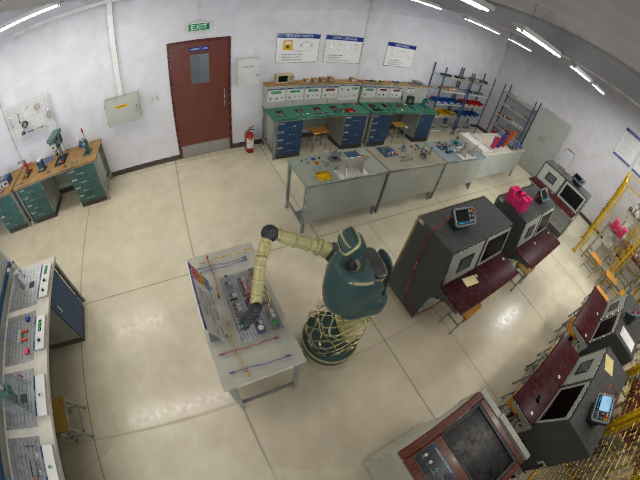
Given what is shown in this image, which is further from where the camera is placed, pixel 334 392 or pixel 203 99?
pixel 203 99

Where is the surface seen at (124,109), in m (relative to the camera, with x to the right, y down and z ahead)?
(-2.955, -1.973, 3.437)

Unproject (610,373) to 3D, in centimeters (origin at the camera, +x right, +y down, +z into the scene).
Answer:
(279.5, 128.5, 160.1)

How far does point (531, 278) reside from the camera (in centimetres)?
384.8

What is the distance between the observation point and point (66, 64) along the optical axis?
8.269ft

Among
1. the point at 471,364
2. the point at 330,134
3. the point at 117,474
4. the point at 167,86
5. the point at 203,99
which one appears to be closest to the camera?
the point at 117,474

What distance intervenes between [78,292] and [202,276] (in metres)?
1.965

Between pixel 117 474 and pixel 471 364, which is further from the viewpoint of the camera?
pixel 471 364

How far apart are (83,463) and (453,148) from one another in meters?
6.647

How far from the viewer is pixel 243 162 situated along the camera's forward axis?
190.04 inches

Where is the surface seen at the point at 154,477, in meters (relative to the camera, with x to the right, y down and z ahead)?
(-1.450, 2.080, 1.672)

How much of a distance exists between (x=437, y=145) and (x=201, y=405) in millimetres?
4937

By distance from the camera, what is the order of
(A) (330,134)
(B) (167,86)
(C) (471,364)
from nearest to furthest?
(C) (471,364), (B) (167,86), (A) (330,134)

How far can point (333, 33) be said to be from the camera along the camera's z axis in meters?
4.241

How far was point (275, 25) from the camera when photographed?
374.8 cm

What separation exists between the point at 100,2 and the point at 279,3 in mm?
2694

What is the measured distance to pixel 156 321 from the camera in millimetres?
2725

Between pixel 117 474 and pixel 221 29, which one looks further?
pixel 221 29

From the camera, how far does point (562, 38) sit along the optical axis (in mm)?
1964

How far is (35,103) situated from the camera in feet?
8.329

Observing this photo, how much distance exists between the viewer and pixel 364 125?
5315 millimetres

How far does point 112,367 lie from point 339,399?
91.39 inches

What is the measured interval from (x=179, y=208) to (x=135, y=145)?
1573 millimetres
